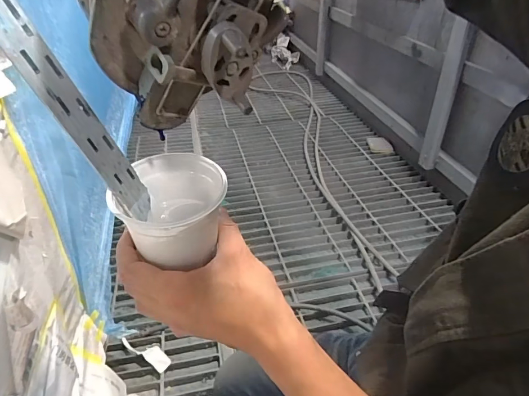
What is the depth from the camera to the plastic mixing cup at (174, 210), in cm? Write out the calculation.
Edge pixels: (105, 195), (226, 194)
Physical size across the view ≈ 9.6 cm
Apparent size = √((226 - 105)² + (195 - 194)²) = 121 px
Focal length ≈ 360 px
Distance = focal length × physical size / apparent size = 360 × 9.6 / 121 = 28.6 cm
